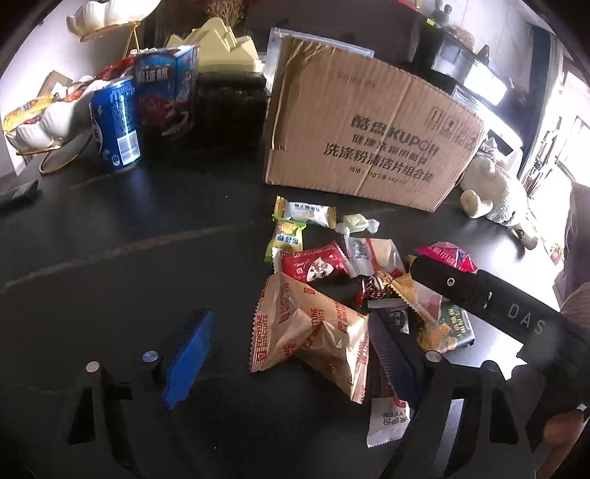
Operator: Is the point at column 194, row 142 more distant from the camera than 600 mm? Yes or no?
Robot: No.
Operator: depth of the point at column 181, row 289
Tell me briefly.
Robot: Around 147 mm.
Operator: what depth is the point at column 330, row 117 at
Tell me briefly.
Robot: Close to 170 mm.
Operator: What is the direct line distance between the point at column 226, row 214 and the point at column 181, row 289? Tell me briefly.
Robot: 81 mm or so.
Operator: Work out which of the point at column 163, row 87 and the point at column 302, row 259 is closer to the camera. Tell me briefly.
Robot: The point at column 302, row 259, it seems.
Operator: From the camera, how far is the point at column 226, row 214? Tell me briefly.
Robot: 197 mm or so.
